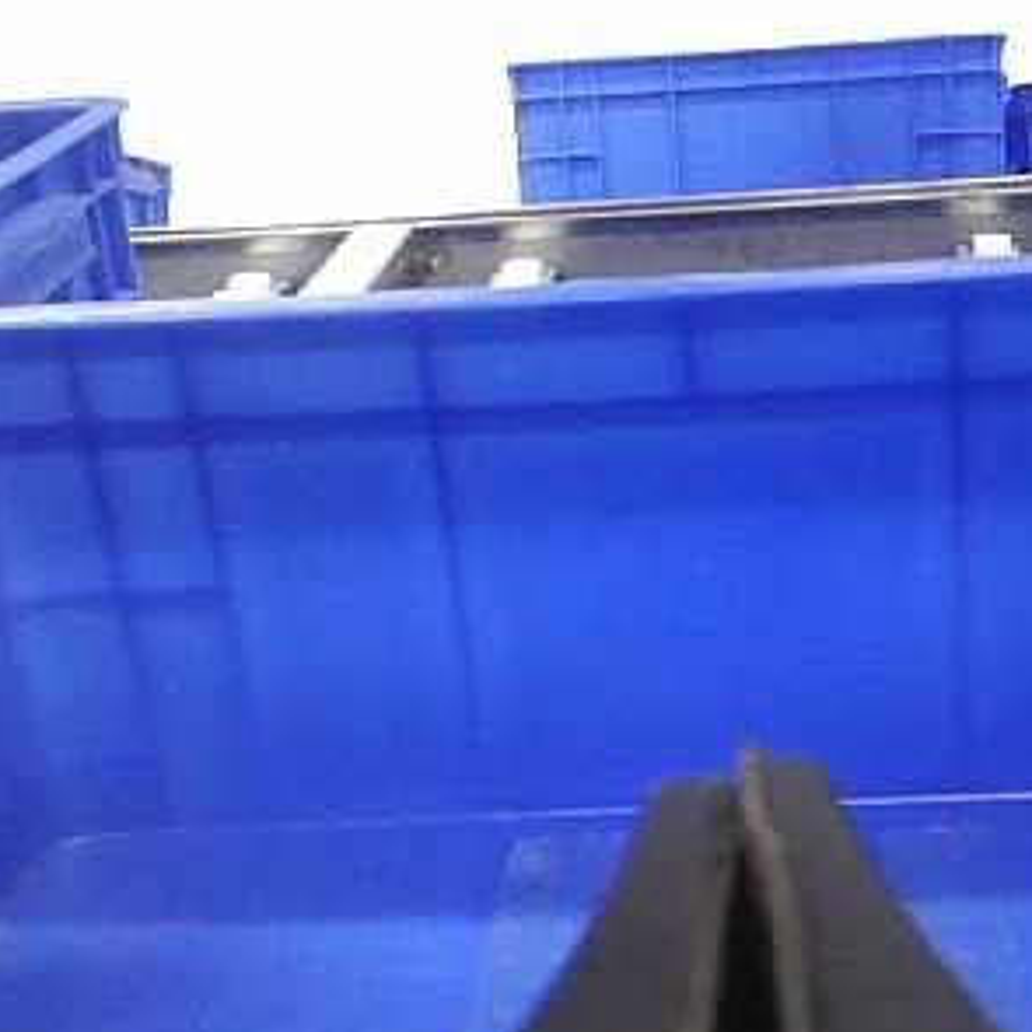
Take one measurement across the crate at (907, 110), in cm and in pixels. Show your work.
Physical size ≈ 42.3 cm
Edges: (519, 135), (1001, 104)
Size in the image = √((1001 − 519)² + (135 − 104)²) = 483 px
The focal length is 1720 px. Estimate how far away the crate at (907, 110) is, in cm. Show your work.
Distance = focal length × physical size / size in the image = 1720 × 42.3 / 483 = 150.6 cm
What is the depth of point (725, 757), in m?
0.491
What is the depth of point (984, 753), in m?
0.488
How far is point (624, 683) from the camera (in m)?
0.483
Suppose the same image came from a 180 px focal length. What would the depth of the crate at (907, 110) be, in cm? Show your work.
Distance = focal length × physical size / size in the image = 180 × 42.3 / 483 = 15.8 cm
